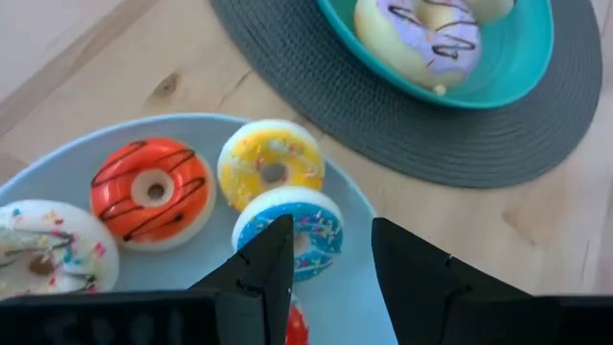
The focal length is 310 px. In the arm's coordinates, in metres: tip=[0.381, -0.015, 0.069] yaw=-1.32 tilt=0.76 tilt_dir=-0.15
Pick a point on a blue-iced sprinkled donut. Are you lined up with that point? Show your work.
Blue-iced sprinkled donut: pixel (304, 228)
Going straight down, the gripper lands at: (317, 237)
Error right in the image ≈ -0.007 m
Error up in the image ≈ 0.003 m
Image right, in the arm's axes = (cos(yaw), sin(yaw)) = (cos(-1.32), sin(-1.32)) = (0.248, -0.969)
Image up, in the arm's axes = (-sin(yaw), cos(yaw)) = (0.969, 0.248)
Move = error right × image right + error up × image up = -0.007 × (0.248, -0.969) + 0.003 × (0.969, 0.248) = (0.001, 0.008) m
Goal = tip + move = (0.381, -0.015) + (0.001, 0.008) = (0.382, -0.007) m
Distance to move = √(0.001² + 0.008²) = 0.008 m
Lined up (within 0.02 m)? 0.008 < 0.02, so yes
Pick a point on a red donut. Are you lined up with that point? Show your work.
Red donut: pixel (295, 327)
Going straight down, the gripper lands at: (317, 237)
Error right in the image ≈ -0.004 m
Error up in the image ≈ -0.036 m
Image right, in the arm's axes = (cos(yaw), sin(yaw)) = (cos(-1.32), sin(-1.32)) = (0.248, -0.969)
Image up, in the arm's axes = (-sin(yaw), cos(yaw)) = (0.969, 0.248)
Move = error right × image right + error up × image up = -0.004 × (0.248, -0.969) + (-0.036) × (0.969, 0.248) = (-0.036, -0.005) m
Goal = tip + move = (0.381, -0.015) + (-0.036, -0.005) = (0.345, -0.020) m
Distance to move = √((-0.036)² + (-0.005)²) = 0.036 m
Lined up (within 0.02 m)? 0.036 ≥ 0.02, so no
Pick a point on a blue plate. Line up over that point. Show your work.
Blue plate: pixel (57, 167)
Going straight down, the gripper lands at: (317, 237)
Error right in the image ≈ -0.105 m
Error up in the image ≈ 0.027 m
Image right, in the arm's axes = (cos(yaw), sin(yaw)) = (cos(-1.32), sin(-1.32)) = (0.248, -0.969)
Image up, in the arm's axes = (-sin(yaw), cos(yaw)) = (0.969, 0.248)
Move = error right × image right + error up × image up = -0.105 × (0.248, -0.969) + 0.027 × (0.969, 0.248) = (0.000, 0.108) m
Goal = tip + move = (0.381, -0.015) + (0.000, 0.108) = (0.381, 0.093) m
Distance to move = √(0.000² + 0.108²) = 0.108 m
Lined up before moving (within 0.02 m)? 0.108 ≥ 0.02, so no
